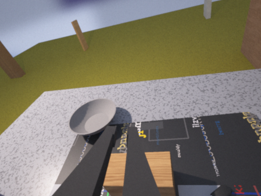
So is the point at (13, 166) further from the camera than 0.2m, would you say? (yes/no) Yes
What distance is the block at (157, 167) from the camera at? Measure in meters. 0.213
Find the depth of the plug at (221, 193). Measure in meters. 0.216
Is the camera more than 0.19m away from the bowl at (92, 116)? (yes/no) Yes
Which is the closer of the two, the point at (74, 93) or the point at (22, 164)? point at (22, 164)
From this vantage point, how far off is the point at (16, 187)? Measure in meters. 0.320
